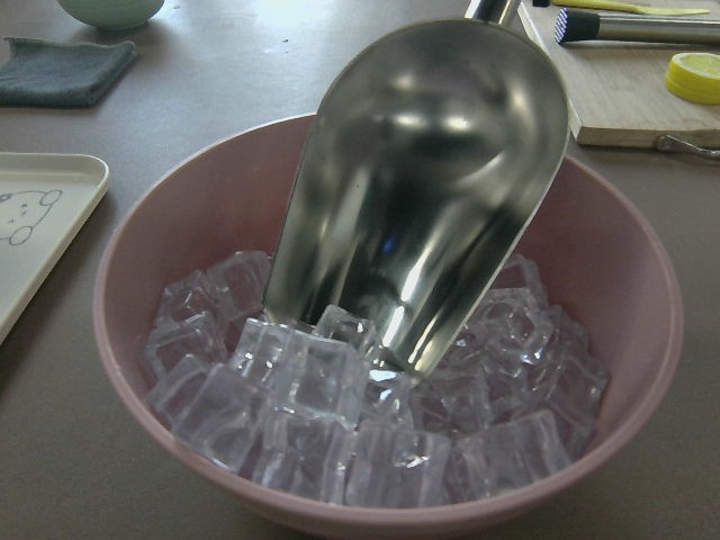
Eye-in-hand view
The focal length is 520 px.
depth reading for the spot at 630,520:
0.213 m
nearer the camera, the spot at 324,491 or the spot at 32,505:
the spot at 324,491
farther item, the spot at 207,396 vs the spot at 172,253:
the spot at 172,253
